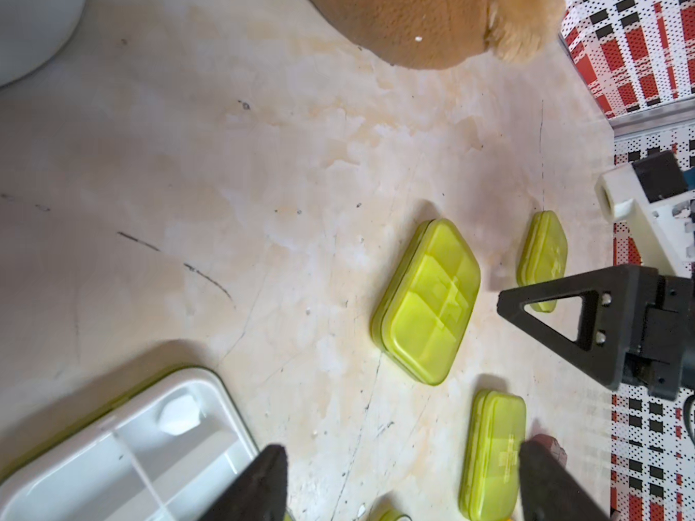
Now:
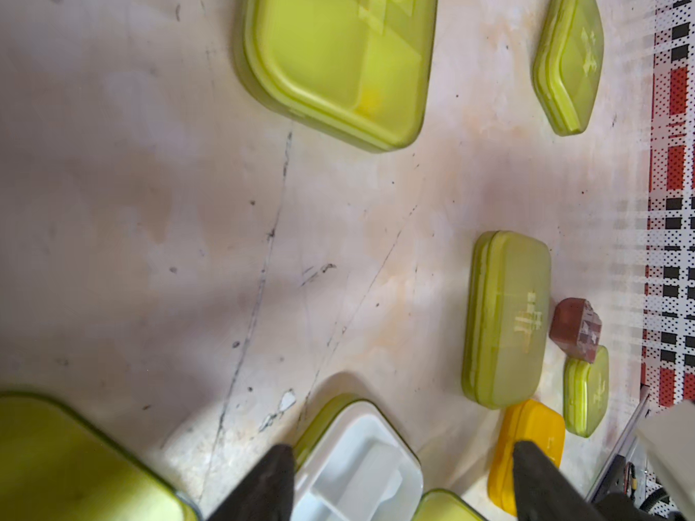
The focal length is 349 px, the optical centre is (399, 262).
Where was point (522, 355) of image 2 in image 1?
[503, 484]
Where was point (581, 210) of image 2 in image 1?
[552, 360]
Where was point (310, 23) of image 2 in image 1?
[405, 309]
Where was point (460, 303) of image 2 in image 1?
[462, 441]
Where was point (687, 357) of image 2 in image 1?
[652, 486]
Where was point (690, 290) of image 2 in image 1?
[651, 423]
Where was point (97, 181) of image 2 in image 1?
[306, 391]
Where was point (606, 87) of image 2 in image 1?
[573, 265]
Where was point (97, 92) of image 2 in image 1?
[313, 350]
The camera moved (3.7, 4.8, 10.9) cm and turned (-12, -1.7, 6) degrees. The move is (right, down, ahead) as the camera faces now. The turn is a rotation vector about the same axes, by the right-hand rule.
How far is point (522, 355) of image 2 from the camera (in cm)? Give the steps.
In image 1: (503, 484)
Lens distortion: small, but non-square pixels can throw off triangulation
Depth: about 21.2 cm
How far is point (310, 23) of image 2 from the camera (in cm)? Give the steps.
In image 1: (405, 309)
Lens distortion: small, but non-square pixels can throw off triangulation
Depth: about 10.4 cm
